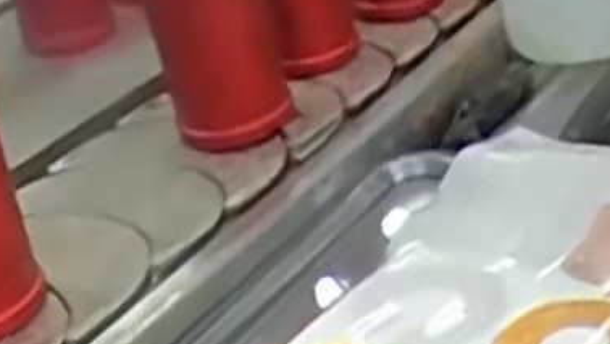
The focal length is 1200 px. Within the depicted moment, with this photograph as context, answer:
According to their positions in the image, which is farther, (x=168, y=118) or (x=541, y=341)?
(x=168, y=118)

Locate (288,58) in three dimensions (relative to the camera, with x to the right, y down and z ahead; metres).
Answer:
(-0.014, -0.091, 0.966)

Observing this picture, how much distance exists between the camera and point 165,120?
2.990 feet

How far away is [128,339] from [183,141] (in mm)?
251

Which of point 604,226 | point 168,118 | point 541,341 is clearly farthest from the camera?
point 168,118

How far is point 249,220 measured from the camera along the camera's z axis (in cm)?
77.1

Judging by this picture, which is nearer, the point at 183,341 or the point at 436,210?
the point at 183,341

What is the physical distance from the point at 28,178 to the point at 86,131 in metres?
0.068

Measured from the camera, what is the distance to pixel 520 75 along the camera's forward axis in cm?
95.8

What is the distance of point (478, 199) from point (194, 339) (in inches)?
9.33

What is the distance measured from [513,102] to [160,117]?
10.97 inches

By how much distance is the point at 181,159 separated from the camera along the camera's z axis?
88.0 centimetres

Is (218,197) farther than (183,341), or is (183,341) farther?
(218,197)

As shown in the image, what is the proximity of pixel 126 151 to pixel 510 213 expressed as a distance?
0.949ft

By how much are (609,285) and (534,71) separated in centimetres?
31.7

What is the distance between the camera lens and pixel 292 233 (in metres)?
0.767

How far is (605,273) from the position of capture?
2.331 ft

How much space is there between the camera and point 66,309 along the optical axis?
73.4 cm

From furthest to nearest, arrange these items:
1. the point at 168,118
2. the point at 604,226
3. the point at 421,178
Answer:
1. the point at 168,118
2. the point at 421,178
3. the point at 604,226

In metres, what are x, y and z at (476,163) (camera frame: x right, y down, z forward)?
(0.120, -0.006, 0.830)

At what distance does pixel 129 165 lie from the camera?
886mm

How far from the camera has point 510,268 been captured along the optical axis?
2.307 ft

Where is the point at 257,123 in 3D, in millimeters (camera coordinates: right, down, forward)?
(-35, -36, 887)
